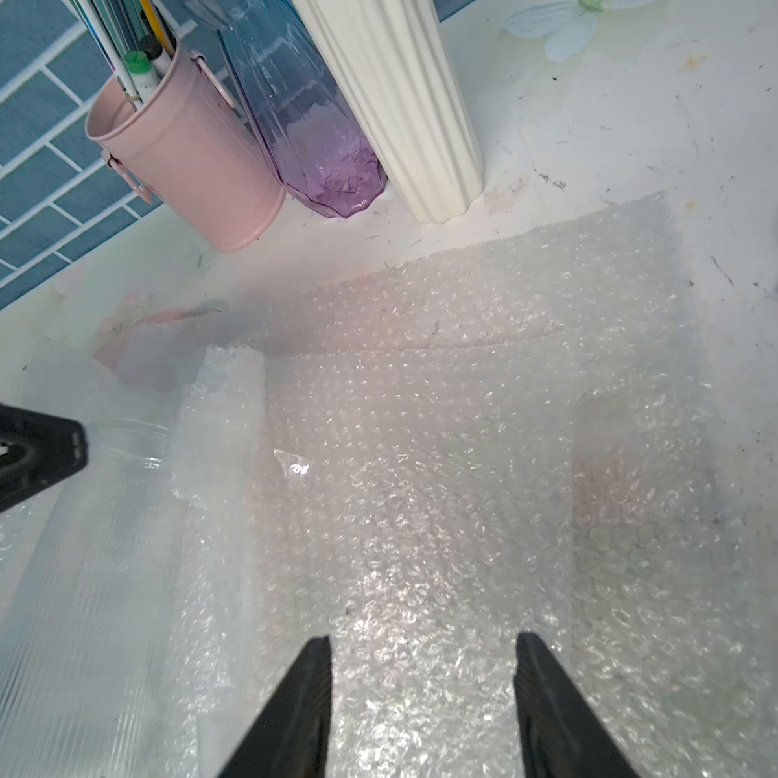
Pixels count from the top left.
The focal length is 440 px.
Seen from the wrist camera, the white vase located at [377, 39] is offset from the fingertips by 18 mm left.
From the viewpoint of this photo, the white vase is 206 mm away.
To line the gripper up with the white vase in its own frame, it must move 139 mm up.
